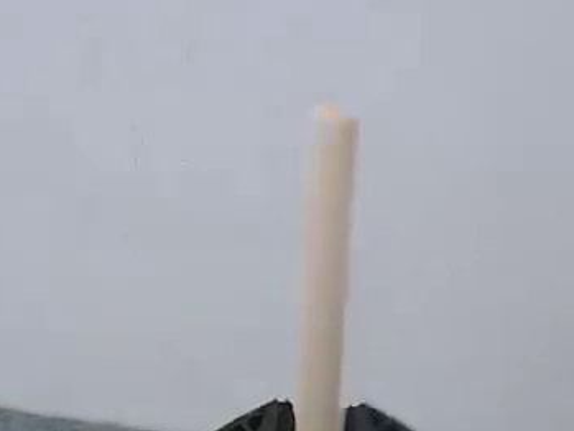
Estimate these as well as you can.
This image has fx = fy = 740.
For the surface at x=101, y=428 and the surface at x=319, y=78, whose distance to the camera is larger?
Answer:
the surface at x=101, y=428
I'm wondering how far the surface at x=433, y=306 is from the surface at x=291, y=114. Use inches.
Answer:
5.2 inches
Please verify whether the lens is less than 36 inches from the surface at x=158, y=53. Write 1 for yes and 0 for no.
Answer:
1
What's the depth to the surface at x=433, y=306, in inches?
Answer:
15.9 inches
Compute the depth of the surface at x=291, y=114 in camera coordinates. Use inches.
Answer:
14.6 inches
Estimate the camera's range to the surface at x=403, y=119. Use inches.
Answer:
14.1 inches
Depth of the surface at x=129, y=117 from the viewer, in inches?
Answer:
15.5 inches
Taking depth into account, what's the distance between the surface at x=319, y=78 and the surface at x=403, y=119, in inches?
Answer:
1.8 inches
